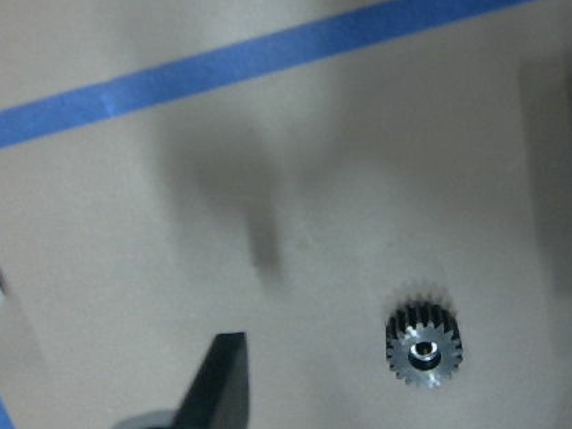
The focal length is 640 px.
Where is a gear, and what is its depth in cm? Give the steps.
Pixel: (423, 344)
Endpoints: (424, 302), (424, 385)
Size in pixels = 385 - 302 = 83 px
Actual size ≈ 2.3 cm
Distance from the camera = focal length · actual size / size in pixels = 640 · 2.3 / 83 = 17.7 cm
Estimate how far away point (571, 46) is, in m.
0.168
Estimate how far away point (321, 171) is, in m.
0.177
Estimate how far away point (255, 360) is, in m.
0.192
